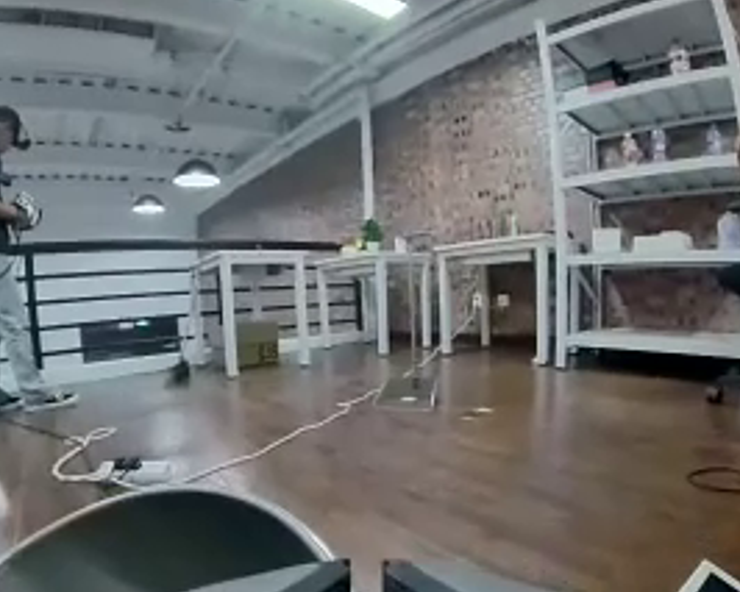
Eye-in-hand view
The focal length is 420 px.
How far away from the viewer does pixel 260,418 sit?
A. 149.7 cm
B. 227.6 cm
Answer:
A.
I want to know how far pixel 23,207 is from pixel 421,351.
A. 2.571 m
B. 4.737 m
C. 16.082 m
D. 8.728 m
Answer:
A.
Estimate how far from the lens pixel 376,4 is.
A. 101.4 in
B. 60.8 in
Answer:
A.
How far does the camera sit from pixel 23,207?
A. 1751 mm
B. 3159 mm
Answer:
A.
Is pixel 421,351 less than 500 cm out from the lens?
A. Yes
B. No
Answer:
A.
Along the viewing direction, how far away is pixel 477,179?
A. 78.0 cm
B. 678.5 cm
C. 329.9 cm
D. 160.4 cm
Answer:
C.
